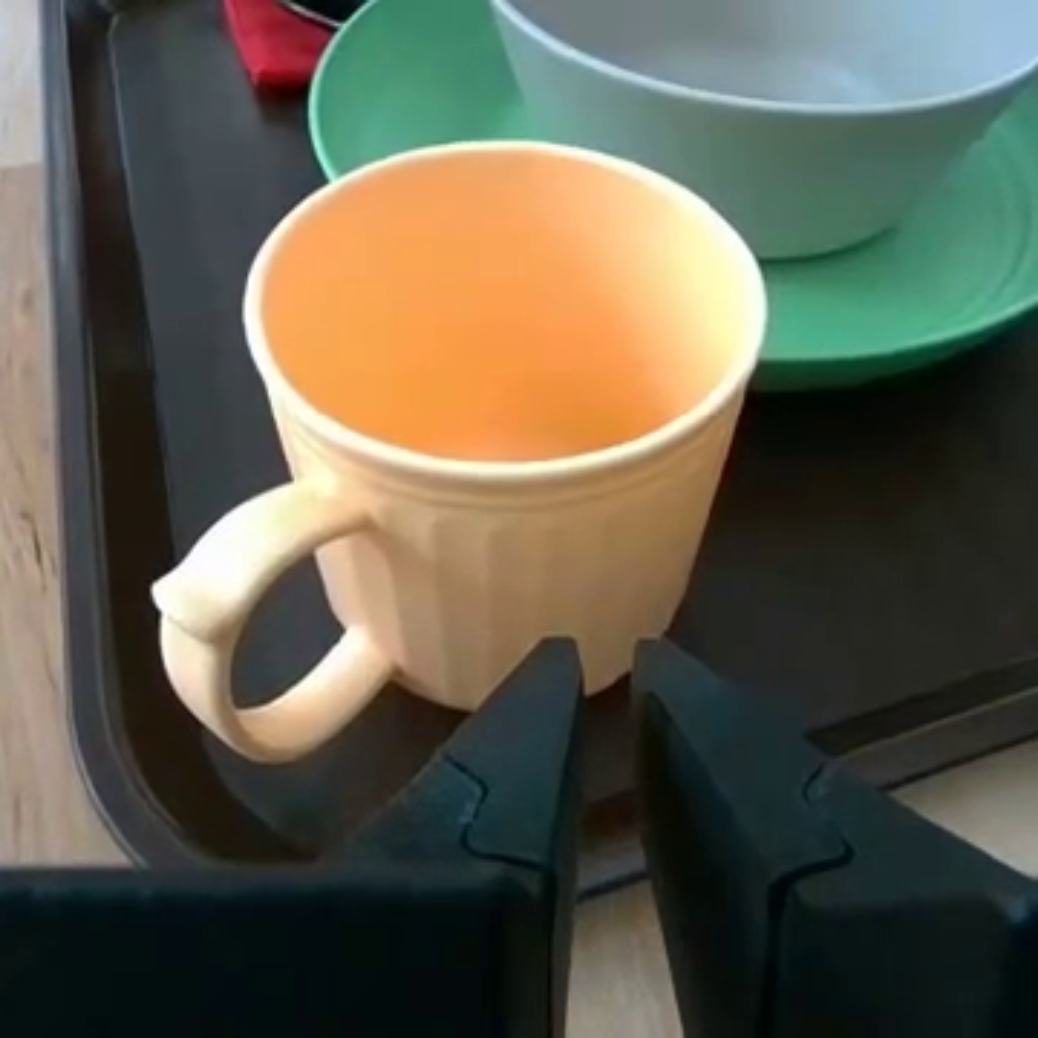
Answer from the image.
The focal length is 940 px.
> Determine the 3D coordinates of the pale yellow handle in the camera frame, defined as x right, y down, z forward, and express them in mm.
(-38, 0, 141)
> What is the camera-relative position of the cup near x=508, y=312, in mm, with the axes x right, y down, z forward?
(-5, -46, 203)
